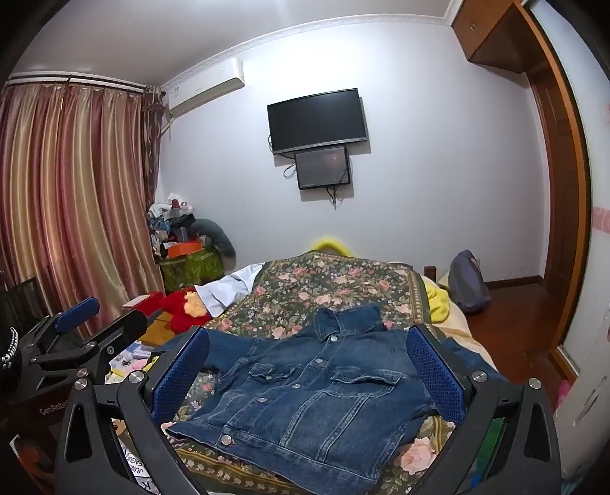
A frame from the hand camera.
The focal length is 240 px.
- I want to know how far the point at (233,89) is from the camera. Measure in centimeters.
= 165.6
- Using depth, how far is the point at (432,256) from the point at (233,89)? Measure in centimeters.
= 226.5
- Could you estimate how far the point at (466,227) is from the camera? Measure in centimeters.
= 154.6
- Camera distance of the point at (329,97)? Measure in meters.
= 1.476
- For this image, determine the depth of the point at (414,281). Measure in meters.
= 0.828
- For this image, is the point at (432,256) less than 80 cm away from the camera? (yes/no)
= no
